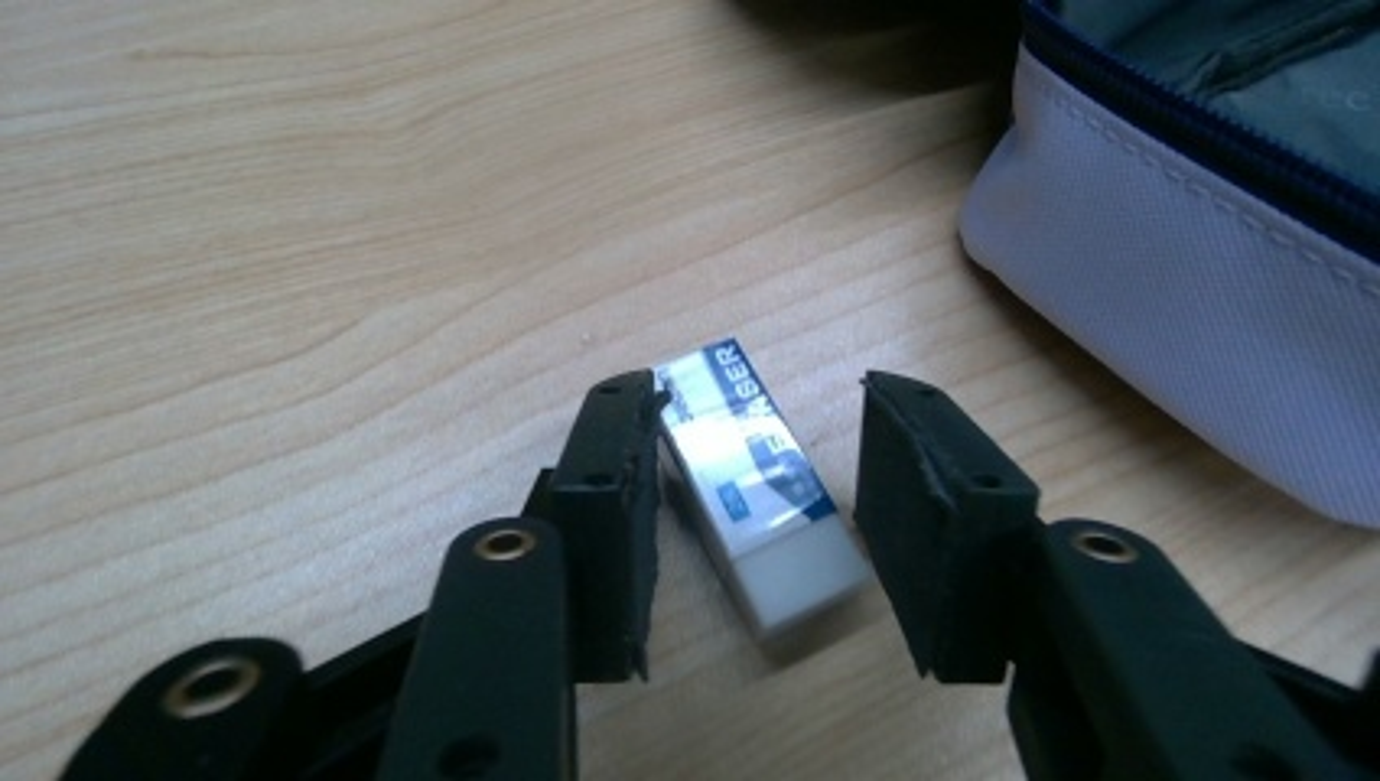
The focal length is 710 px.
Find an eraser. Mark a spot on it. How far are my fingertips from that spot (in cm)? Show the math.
Where the fingertips would meet: pixel (750, 437), depth ≈ 11.4 cm
Eraser: pixel (766, 496), depth ≈ 10.1 cm
Ahead = object depth - fingertip depth = 10.1 - 11.4 = -1.3 cm
Right of the fingertips ≈ 0.1 cm
Down from the fingertips ≈ 0.8 cm
Straight-line distance = √(ahead² + right² + down²) = √((-1.3)² + 0.1² + 0.8²) = 1.5 cm
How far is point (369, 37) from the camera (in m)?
0.168
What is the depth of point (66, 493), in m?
0.110
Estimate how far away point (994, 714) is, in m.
0.098
